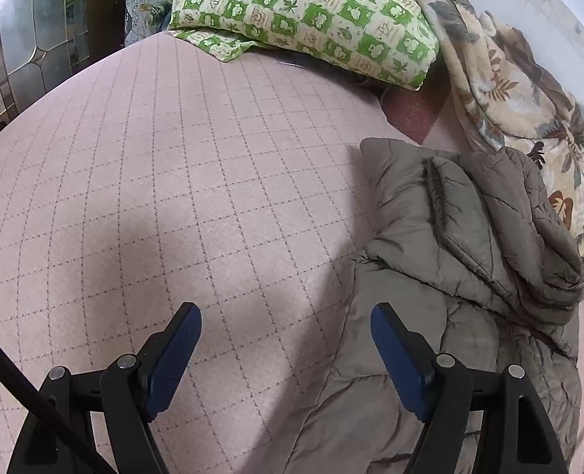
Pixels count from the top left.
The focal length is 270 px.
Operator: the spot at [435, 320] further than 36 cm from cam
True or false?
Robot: false
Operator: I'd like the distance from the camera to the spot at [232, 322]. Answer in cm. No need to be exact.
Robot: 18 cm
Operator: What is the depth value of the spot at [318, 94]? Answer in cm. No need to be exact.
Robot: 39 cm
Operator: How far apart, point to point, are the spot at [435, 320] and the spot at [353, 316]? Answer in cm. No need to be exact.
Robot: 8 cm
